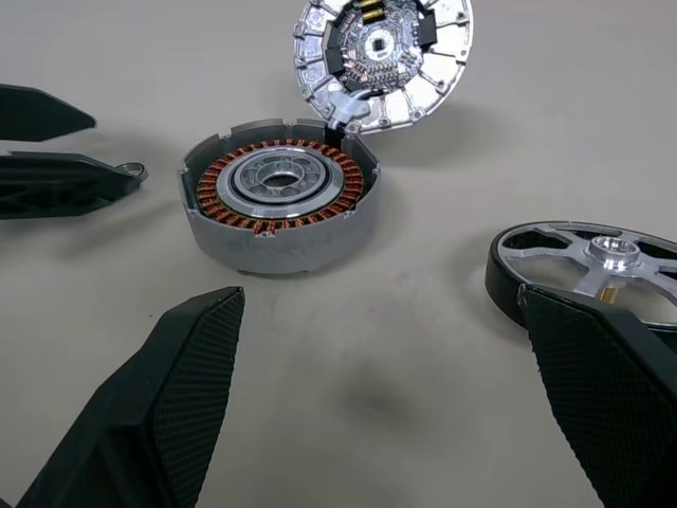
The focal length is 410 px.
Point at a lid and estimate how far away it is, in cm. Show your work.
Position in the image: (379, 62)
Edge pixels: (296, 67), (464, 67)
Size in pixels = 464 - 296 = 168 px
Physical size ≈ 8.8 cm
Distance = focal length × physical size / size in pixels = 410 × 8.8 / 168 = 21.5 cm
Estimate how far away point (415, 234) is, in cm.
20.1
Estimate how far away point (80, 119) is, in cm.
23.1
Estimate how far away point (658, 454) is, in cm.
6.0
